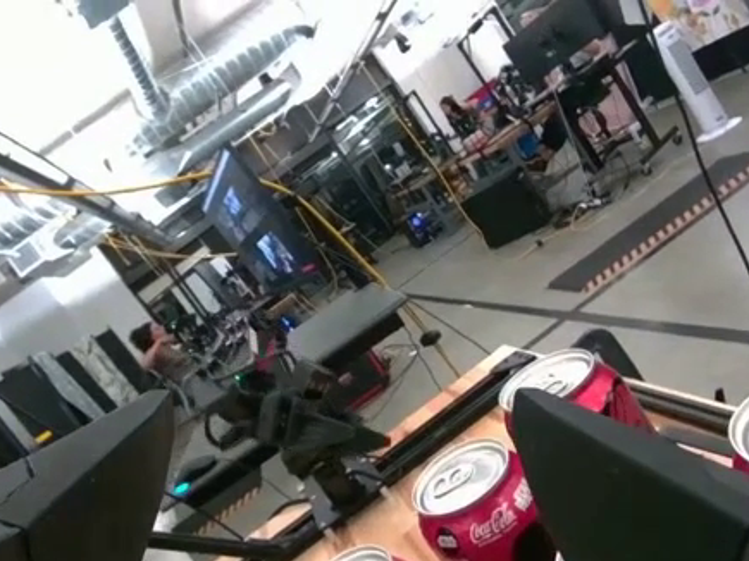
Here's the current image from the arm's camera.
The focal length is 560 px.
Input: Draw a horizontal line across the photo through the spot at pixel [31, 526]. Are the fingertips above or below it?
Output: Above
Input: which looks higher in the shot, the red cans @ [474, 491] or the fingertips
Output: The fingertips
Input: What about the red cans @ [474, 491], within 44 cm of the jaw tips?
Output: Yes
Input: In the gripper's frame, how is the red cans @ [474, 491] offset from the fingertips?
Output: Right 7.2 cm; down 11.3 cm; forward 11.9 cm
